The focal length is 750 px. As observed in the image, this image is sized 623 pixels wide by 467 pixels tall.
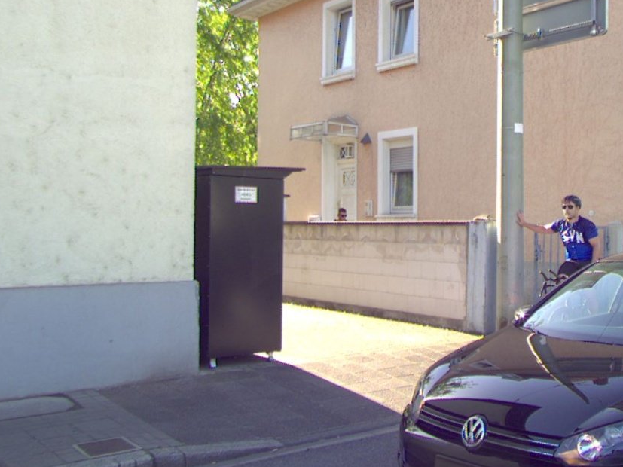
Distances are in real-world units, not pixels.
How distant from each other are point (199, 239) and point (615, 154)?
7.56m

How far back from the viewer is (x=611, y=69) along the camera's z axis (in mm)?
11966

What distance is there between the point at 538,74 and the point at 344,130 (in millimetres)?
5276

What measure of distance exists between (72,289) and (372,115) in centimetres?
1133

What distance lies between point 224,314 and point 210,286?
30cm

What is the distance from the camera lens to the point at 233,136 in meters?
28.5

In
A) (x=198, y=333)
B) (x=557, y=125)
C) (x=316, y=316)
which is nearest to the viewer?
(x=198, y=333)

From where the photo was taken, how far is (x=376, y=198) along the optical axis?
1698cm

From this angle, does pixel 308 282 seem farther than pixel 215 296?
Yes

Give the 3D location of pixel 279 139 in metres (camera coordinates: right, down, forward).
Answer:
(-0.83, -2.43, 20.35)

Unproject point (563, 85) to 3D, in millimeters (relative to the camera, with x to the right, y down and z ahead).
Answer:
(4399, -2496, 12750)

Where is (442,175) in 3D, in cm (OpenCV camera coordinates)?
(270, -115, 1523)

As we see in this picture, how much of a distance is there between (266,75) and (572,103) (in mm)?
10319

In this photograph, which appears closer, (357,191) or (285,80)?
(357,191)

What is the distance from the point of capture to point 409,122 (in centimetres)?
1602

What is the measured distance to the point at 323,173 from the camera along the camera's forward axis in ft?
61.3

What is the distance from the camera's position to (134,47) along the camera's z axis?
23.0 ft

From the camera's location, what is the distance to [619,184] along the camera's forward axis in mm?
11881

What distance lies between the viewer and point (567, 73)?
12.7m

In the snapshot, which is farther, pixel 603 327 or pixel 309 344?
pixel 309 344

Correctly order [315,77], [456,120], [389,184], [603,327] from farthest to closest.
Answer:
[315,77] > [389,184] > [456,120] > [603,327]

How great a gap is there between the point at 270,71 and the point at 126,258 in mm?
14429

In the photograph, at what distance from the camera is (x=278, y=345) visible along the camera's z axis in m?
8.72
